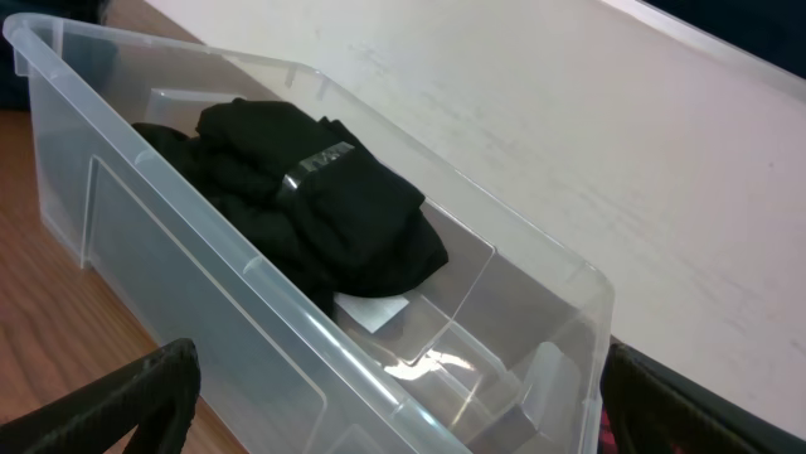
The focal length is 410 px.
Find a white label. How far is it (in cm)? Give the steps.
Position in the image: (372, 310)
Edges: (371, 332), (372, 299)
Size in pixels = sqrt((372 - 371)^2 + (332 - 299)^2) = 33 px
Real size: about 2.7 cm
Distance from the camera = focal length * real size / size in pixels = 410 * 2.7 / 33 = 33.5 cm
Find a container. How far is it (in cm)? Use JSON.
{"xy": [190, 254], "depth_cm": 19.5}
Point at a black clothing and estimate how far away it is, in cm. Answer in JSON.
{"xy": [316, 189], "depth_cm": 31.3}
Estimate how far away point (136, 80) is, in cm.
30.1
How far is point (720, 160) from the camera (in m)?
0.520
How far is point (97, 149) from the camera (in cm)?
21.4
